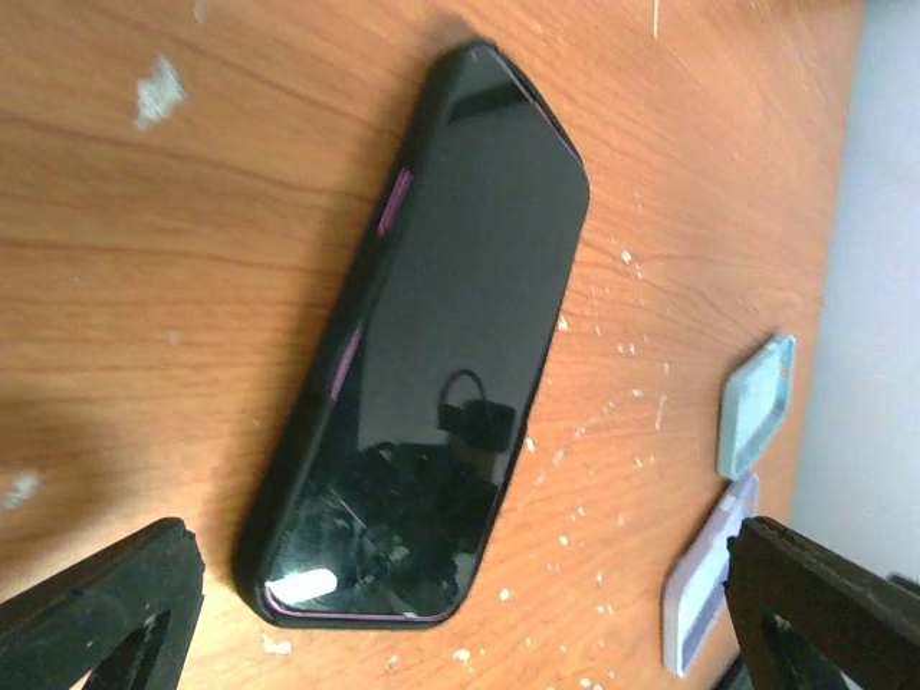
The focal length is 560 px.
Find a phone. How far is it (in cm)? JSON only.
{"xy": [368, 525], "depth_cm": 13.3}
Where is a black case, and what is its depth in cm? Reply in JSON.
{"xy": [302, 434], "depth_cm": 12.1}
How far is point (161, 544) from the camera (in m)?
0.083
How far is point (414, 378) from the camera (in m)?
0.139
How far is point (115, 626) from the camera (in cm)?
7.3
